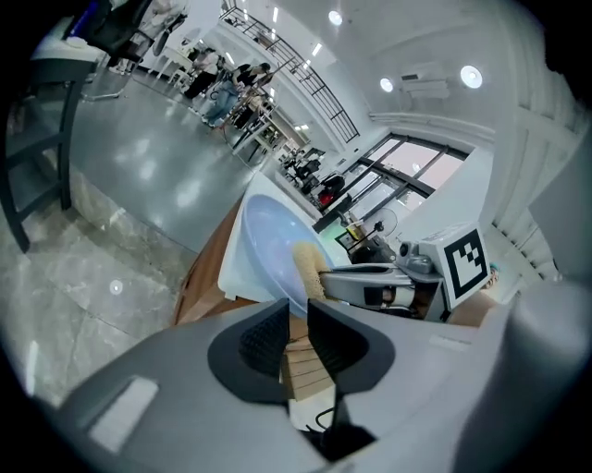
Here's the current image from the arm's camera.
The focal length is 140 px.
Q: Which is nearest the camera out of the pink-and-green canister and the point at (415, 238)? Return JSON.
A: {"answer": null}
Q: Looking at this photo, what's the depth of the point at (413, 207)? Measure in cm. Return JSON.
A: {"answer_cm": 267}
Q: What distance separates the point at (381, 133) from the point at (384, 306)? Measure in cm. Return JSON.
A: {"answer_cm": 632}
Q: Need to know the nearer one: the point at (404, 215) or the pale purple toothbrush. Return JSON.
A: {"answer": null}
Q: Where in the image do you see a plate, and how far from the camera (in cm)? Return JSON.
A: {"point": [269, 240], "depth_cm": 25}
